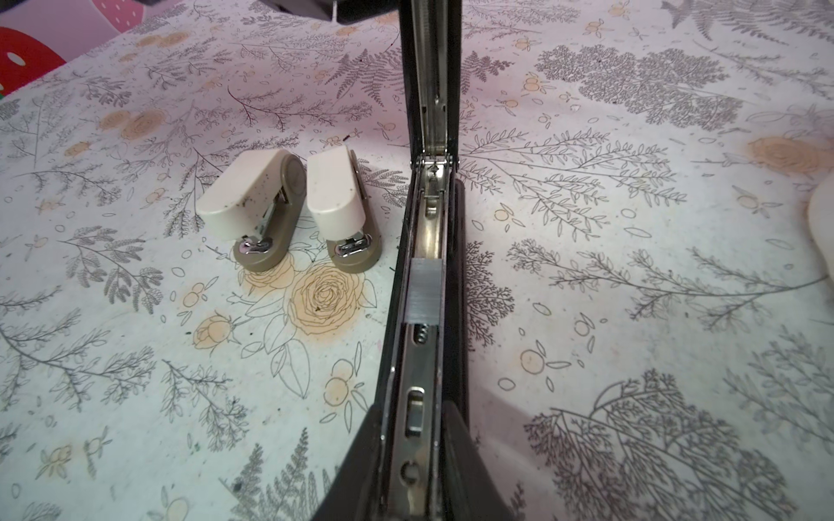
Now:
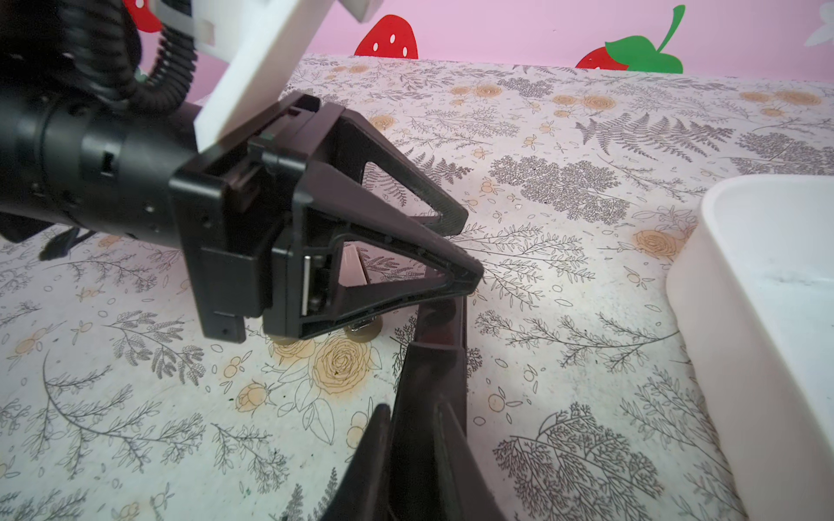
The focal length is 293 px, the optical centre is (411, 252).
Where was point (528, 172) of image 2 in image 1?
[591, 64]
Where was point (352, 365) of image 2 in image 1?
[339, 301]
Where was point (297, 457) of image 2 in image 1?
[260, 410]
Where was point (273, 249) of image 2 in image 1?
moved
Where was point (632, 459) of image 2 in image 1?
[743, 459]
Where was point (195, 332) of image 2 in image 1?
[156, 252]
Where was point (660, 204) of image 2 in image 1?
[791, 103]
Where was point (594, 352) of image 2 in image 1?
[683, 302]
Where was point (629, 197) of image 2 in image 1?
[742, 94]
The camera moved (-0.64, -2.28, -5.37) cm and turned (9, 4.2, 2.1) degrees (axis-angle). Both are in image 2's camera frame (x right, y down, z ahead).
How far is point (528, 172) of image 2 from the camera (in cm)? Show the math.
Same point in image 1: (591, 64)
Lens distortion: small, but non-square pixels can throw off triangulation
Depth by eye ~ 30.2 cm
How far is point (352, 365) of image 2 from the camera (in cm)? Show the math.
Same point in image 1: (339, 301)
Lens distortion: small
With the camera's turn undone = (339, 301) rotated by (-9, -4.2, -2.1) degrees = (315, 355)
Disparity in x = 315 - 352 = -37 px
Pixels from centre = 315 - 411 = -96 px
Depth = (focal length * move right - pixels from centre * move ahead) / disparity = (293 * (-0.64) - (-96) * (-5.37)) / (-37) = (-187.52 - 515.52) / (-37) = -703.04 / (-37) = 19.0 cm
